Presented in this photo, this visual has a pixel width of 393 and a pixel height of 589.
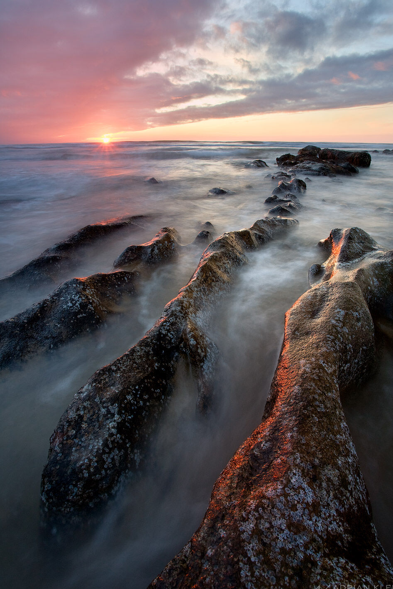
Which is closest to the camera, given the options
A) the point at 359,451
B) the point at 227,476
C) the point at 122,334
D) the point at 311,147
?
the point at 227,476

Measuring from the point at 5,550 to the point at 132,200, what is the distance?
12.2 m

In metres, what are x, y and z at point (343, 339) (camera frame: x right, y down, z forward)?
(1.50, 0.45, 2.77)

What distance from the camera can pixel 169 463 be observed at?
2512 mm

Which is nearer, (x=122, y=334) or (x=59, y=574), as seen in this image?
(x=59, y=574)

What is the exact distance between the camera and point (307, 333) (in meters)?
2.90

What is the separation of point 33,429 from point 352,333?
3483 millimetres

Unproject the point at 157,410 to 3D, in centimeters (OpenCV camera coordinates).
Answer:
(-38, 113, 266)

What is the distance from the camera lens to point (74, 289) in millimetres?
3949

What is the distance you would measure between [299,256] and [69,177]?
18.4 metres

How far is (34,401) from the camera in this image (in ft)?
10.2

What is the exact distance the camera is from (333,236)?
5818 mm

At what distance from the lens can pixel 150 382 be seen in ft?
8.90

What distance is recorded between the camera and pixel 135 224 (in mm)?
8282

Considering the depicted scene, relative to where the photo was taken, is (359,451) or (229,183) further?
(229,183)

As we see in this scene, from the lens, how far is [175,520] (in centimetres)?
224

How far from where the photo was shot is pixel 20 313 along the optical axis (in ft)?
12.4

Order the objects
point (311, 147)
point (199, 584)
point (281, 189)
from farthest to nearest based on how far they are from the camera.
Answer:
point (311, 147)
point (281, 189)
point (199, 584)

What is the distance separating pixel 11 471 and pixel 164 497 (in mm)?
1445

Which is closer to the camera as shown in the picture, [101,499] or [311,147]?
[101,499]

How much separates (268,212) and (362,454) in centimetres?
791

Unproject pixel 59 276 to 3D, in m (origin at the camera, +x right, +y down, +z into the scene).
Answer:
(-2.83, -0.38, 5.67)

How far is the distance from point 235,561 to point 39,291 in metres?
5.16
